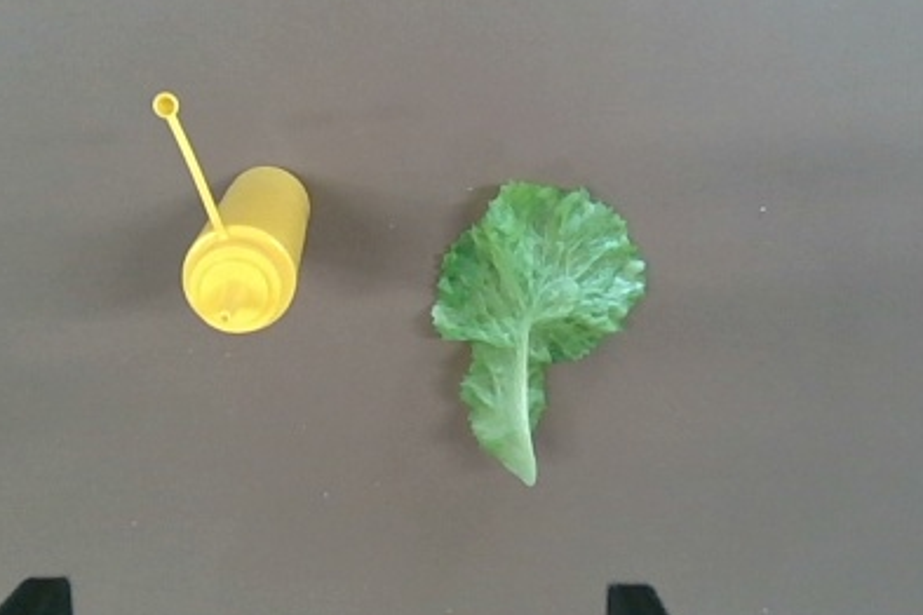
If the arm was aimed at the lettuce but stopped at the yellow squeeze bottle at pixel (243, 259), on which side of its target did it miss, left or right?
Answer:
Left.
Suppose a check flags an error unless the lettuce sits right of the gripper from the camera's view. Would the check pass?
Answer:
Yes.
